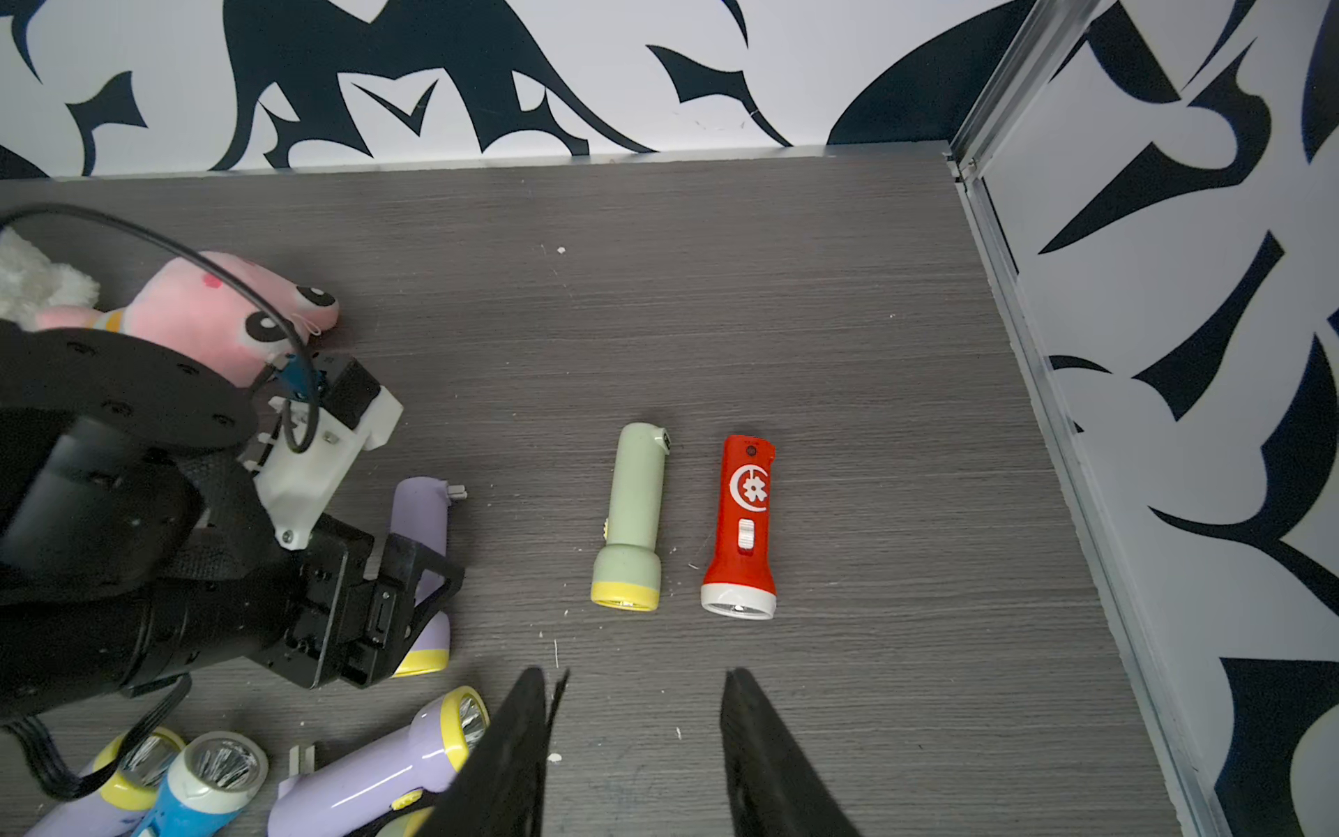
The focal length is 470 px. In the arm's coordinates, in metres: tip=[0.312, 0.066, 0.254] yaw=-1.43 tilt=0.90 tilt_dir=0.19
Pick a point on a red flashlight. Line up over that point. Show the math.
Red flashlight: pixel (739, 526)
Where the gripper would land: (671, 666)
Error right in the image ≈ 0.046 m
Error up in the image ≈ 0.078 m
Image right, in the arm's axes = (cos(yaw), sin(yaw)) = (cos(-1.43), sin(-1.43)) = (0.140, -0.990)
Image up, in the arm's axes = (-sin(yaw), cos(yaw)) = (0.990, 0.140)
Move = error right · image right + error up · image up = 0.046 · (0.140, -0.990) + 0.078 · (0.990, 0.140) = (0.084, -0.035) m
Goal = tip + move = (0.312, 0.066) + (0.084, -0.035) = (0.396, 0.031) m
Distance to move = √(0.084² + (-0.035)²) = 0.091 m
Lined up before the move (within 0.02 m)? 0.091 ≥ 0.02, so no
